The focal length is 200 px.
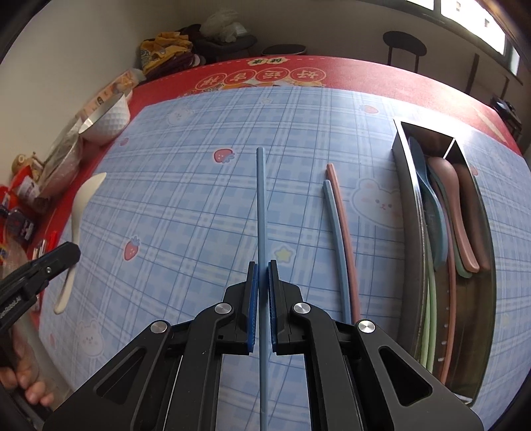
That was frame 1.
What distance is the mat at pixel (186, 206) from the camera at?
213 mm

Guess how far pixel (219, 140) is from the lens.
256 mm

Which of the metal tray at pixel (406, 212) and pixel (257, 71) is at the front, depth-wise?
the metal tray at pixel (406, 212)

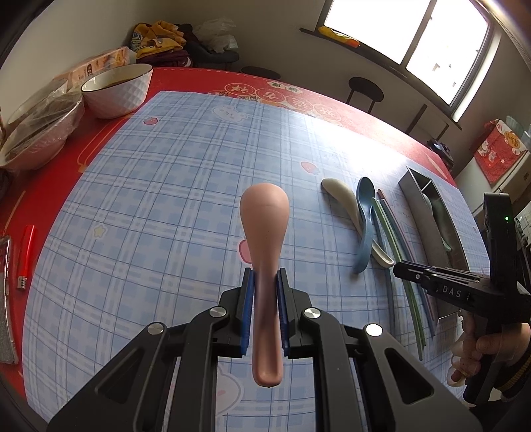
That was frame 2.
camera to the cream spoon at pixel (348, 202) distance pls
241 mm

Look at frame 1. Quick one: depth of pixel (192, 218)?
203 mm

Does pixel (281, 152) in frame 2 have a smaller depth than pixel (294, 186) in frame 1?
no

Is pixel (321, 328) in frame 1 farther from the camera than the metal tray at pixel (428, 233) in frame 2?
no

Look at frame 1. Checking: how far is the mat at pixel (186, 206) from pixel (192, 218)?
20 mm

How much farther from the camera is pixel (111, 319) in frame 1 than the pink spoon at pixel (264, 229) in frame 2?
34 mm

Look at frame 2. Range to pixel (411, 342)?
165 mm

